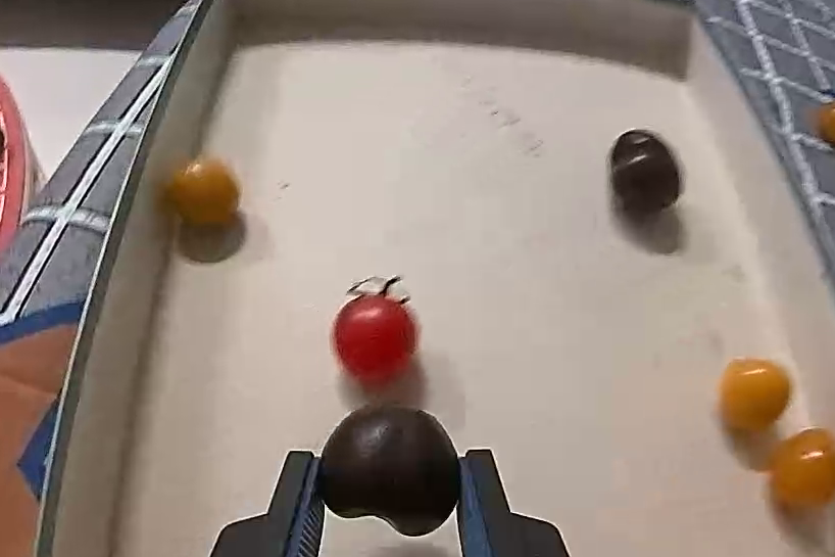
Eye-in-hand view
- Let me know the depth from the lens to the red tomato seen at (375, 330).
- 6.0 inches
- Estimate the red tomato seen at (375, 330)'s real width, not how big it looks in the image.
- 0.8 inches
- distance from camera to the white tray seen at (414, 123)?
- 8.7 inches
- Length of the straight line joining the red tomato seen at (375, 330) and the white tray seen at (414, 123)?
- 3.9 inches
